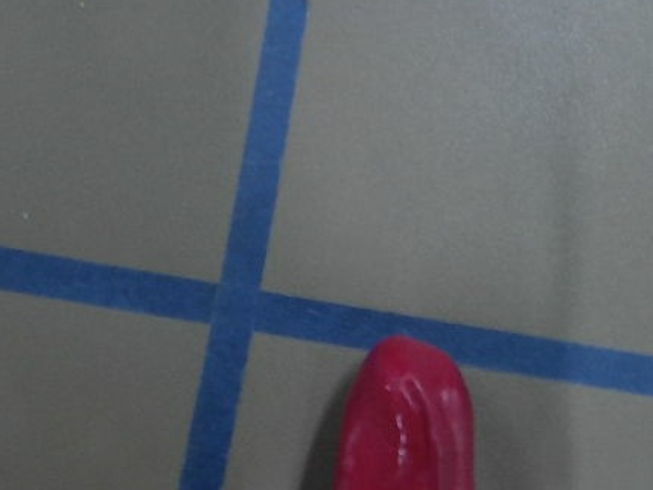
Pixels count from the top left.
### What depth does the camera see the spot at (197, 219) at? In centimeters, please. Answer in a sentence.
Seen from the camera, the spot at (197, 219) lies at a depth of 17.5cm.

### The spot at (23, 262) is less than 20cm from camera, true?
yes

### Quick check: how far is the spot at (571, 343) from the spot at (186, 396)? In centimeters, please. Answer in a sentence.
As the crow flies, the spot at (571, 343) to the spot at (186, 396) is 9.5cm.

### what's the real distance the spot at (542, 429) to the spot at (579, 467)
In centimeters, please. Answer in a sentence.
The vector from the spot at (542, 429) to the spot at (579, 467) has a length of 1.3cm.

